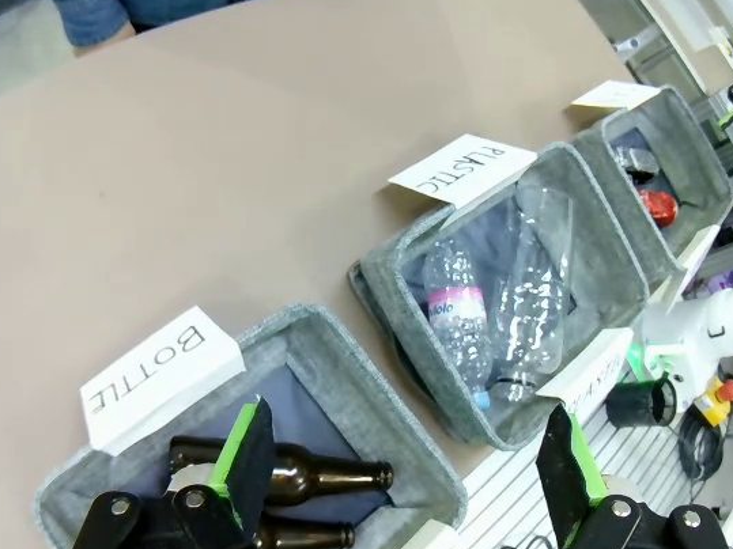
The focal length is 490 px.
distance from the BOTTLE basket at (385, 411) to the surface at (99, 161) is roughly 35.7 centimetres
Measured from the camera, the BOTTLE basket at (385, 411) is 39.5 centimetres away.
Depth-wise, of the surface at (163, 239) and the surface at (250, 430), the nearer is the surface at (250, 430).
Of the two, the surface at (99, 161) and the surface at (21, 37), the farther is the surface at (21, 37).
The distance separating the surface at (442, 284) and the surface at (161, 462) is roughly 32.8 centimetres.
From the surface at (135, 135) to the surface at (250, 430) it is 42.1 centimetres.
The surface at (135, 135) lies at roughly 44.5 centimetres from the camera.
